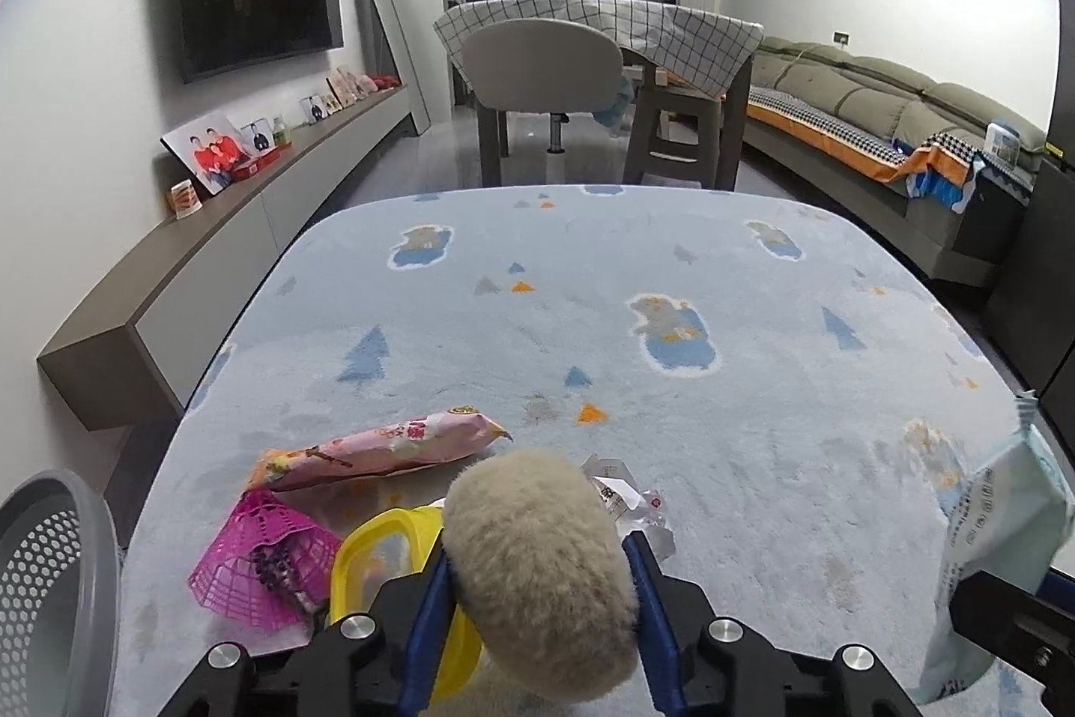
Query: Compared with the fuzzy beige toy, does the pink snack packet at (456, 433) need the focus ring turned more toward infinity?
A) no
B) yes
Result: B
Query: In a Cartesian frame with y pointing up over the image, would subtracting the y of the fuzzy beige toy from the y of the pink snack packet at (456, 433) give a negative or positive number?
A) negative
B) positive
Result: B
